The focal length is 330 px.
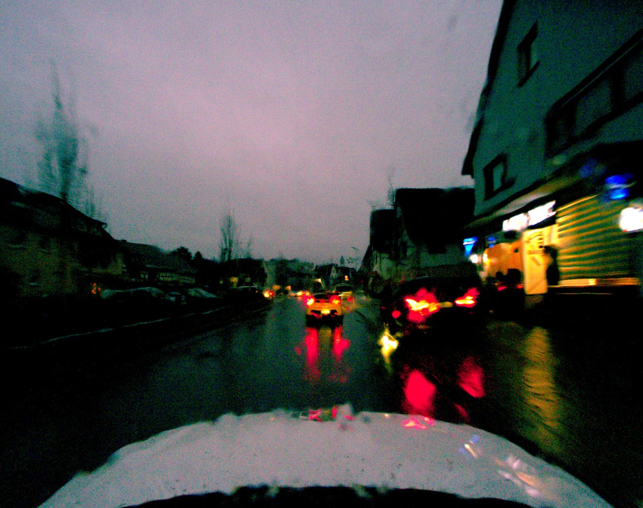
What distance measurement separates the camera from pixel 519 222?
10795mm

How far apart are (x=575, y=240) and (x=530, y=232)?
2504 mm

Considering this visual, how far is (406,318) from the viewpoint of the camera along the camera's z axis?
8413 mm

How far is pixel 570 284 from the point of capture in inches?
346

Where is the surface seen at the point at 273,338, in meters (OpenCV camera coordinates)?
(-1.54, 2.61, 10.05)

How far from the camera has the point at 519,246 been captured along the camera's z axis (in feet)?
36.0

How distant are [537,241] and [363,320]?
24.5 feet

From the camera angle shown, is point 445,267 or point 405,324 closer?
point 405,324

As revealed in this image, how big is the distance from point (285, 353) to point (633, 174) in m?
7.87

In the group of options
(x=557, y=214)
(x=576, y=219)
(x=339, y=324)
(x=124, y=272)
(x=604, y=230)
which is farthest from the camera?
(x=124, y=272)

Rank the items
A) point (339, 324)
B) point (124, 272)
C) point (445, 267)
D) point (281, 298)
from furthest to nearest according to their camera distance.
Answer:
point (281, 298)
point (124, 272)
point (445, 267)
point (339, 324)

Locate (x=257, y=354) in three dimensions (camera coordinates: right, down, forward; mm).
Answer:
(-1521, 2300, 7407)

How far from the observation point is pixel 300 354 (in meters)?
7.51

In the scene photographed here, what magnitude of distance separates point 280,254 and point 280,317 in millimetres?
38297

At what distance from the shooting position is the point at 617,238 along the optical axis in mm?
7300

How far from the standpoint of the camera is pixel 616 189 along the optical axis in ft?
21.7

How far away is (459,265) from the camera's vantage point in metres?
26.4

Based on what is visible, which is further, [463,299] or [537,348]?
[463,299]

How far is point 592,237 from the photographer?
26.1 feet

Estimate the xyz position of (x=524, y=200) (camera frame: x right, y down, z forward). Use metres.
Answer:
(5.82, -1.47, 9.92)

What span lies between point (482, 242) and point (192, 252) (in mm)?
47692

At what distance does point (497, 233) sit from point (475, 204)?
196 centimetres

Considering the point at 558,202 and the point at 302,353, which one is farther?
the point at 558,202
